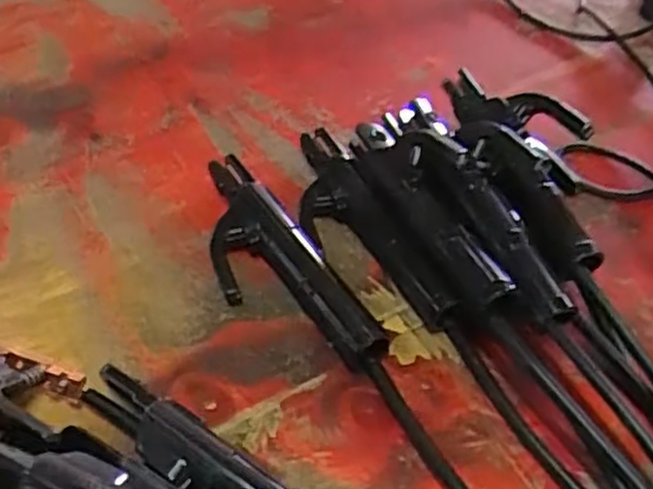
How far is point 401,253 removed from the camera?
48.8cm

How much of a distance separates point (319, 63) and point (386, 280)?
302 millimetres

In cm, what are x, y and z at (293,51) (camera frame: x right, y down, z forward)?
(-3.2, -18.9, 70.4)

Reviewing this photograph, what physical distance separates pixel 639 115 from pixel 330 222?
344mm

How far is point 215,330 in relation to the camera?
1.460ft

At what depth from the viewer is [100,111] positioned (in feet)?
1.963

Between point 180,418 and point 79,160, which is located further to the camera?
point 79,160

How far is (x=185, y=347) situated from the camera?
1.427 ft

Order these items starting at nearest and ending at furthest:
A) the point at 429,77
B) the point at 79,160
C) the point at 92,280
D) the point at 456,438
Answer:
the point at 456,438 → the point at 92,280 → the point at 79,160 → the point at 429,77

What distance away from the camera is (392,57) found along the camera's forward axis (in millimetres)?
718

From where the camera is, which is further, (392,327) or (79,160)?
(79,160)

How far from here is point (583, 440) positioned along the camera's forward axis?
42.3 cm

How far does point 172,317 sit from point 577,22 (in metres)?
0.608

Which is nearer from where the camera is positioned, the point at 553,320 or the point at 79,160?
the point at 553,320

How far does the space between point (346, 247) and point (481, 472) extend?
180 millimetres

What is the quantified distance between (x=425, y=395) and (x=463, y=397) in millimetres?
23

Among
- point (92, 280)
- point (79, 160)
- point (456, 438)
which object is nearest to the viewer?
point (456, 438)

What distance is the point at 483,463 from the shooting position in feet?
1.325

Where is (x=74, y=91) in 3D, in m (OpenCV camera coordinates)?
(-0.219, -0.133, 0.611)

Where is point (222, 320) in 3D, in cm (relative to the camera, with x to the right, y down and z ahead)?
(-6.7, 4.9, 45.2)

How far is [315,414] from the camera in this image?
41.4 cm

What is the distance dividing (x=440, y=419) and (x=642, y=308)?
18.1cm

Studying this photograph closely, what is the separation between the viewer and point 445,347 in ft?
1.500
